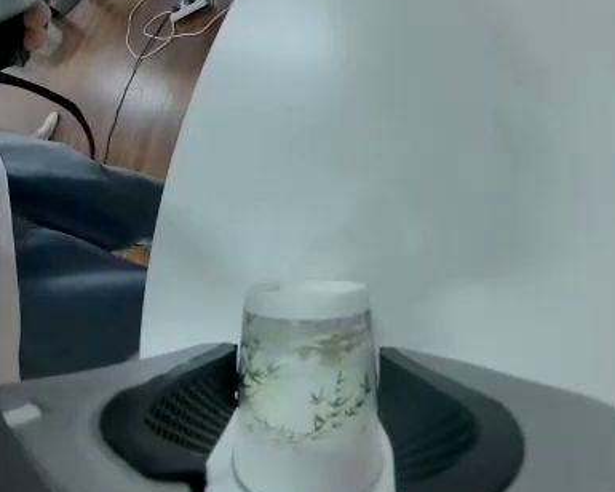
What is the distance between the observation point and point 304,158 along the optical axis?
0.13 m

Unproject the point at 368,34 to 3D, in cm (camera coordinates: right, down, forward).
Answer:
(4.0, -13.7, 12.2)

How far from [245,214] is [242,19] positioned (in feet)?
0.46

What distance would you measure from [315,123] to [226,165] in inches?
2.31

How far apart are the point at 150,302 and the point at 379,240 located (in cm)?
15.4

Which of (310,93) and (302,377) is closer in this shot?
(302,377)

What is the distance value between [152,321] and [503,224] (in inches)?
9.52

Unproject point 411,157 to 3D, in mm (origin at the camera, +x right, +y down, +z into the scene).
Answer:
(61, -51, 129)

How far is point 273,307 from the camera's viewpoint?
0.08 metres

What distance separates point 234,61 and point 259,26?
33 millimetres

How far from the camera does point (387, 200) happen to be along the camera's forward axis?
0.433ft

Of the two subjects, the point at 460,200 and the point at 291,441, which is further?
the point at 460,200

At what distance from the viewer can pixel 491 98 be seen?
12.0 centimetres

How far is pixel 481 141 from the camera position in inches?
4.87

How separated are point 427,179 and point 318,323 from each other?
0.345ft

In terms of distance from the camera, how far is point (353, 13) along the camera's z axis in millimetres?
121

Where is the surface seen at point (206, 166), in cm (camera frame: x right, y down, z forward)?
(-6.2, -4.8, 13.7)

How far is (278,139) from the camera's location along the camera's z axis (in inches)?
5.22

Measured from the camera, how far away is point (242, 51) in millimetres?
128

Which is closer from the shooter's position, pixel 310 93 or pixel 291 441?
pixel 291 441

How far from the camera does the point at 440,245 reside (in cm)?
13.3
